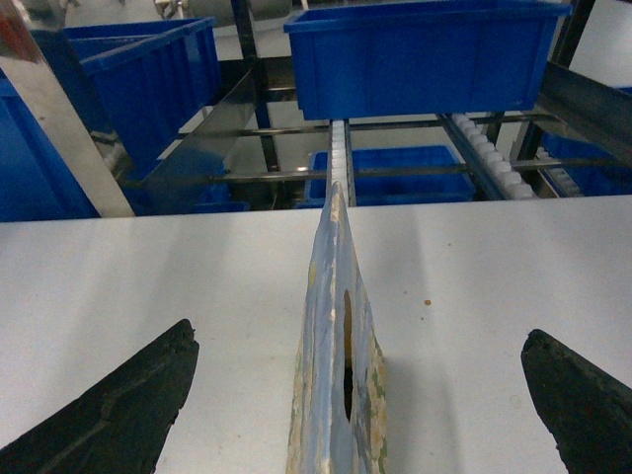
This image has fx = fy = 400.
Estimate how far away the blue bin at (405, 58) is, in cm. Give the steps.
True size ≈ 43.1 cm
Edge pixels: (293, 64), (548, 51)
Apparent size = sqrt((548 - 293)^2 + (64 - 51)^2) = 255 px
Depth = focal length * true size / apparent size = 400 * 43.1 / 255 = 67.6 cm
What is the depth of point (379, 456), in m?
0.214
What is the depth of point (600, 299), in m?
0.285
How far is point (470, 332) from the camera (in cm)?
27.4
